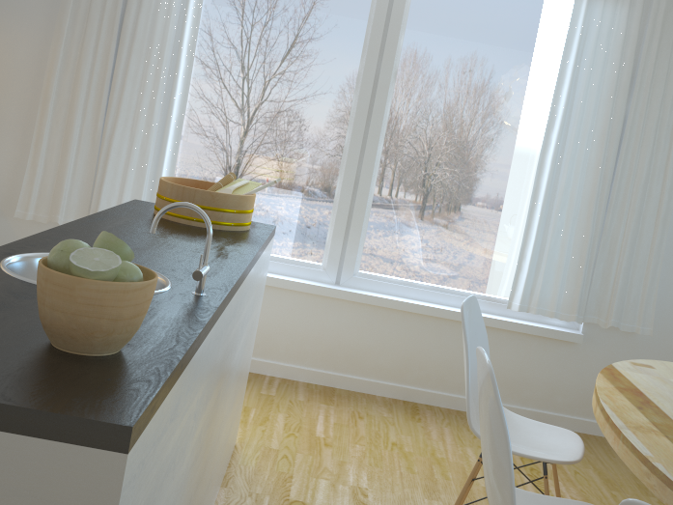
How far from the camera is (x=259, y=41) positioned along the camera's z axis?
459 cm

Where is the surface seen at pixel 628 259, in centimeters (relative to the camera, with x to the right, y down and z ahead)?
(155, 4, 453)

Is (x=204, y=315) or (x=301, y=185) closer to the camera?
(x=204, y=315)

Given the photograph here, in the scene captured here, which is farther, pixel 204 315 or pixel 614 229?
pixel 614 229

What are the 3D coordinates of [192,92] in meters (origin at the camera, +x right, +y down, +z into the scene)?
(-0.79, -0.88, 4.63)

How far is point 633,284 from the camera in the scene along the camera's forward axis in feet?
15.0

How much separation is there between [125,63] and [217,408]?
8.21 feet

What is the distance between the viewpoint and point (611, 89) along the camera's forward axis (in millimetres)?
4418

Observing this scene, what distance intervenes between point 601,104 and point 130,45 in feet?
8.19

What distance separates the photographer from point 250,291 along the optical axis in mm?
2897

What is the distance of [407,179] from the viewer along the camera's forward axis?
15.4 feet

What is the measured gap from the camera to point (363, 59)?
4.58 metres

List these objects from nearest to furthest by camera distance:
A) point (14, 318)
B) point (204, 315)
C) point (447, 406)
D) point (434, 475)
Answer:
point (14, 318) → point (204, 315) → point (434, 475) → point (447, 406)

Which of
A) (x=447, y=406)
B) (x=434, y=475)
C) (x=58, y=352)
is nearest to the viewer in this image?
(x=58, y=352)

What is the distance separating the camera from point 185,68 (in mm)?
4490

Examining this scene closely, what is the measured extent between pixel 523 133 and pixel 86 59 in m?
2.38

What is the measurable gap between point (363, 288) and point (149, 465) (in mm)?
3327

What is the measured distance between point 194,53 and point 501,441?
3.02m

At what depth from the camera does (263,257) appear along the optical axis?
318cm

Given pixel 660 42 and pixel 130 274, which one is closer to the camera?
pixel 130 274

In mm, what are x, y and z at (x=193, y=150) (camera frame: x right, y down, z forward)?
(-783, -562, 4679)

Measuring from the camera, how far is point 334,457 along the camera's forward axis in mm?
3799

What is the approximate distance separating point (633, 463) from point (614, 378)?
0.74m
